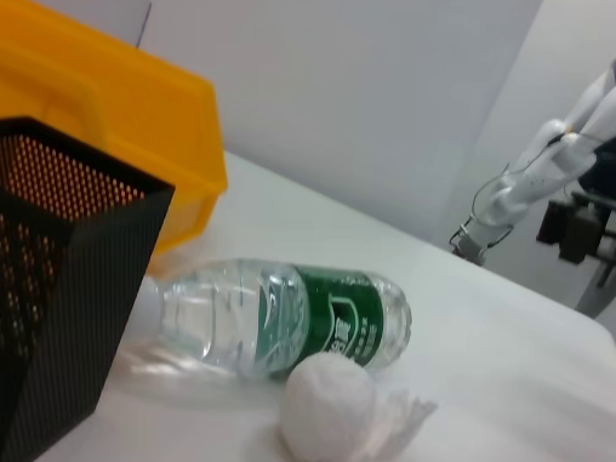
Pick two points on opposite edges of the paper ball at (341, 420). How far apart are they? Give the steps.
True size ≈ 5.5 cm
Edges: (284, 390), (390, 446)
Size in pixels = √((390 − 284)² + (446 − 390)²) = 120 px
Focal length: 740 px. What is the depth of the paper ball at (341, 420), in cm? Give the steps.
Distance from the camera = focal length × true size / size in pixels = 740 × 5.5 / 120 = 33.9 cm
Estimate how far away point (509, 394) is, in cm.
50.8
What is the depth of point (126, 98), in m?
0.50
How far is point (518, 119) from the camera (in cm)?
262.3
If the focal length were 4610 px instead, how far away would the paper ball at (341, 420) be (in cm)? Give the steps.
Distance from the camera = focal length × true size / size in pixels = 4610 × 5.5 / 120 = 211.3 cm
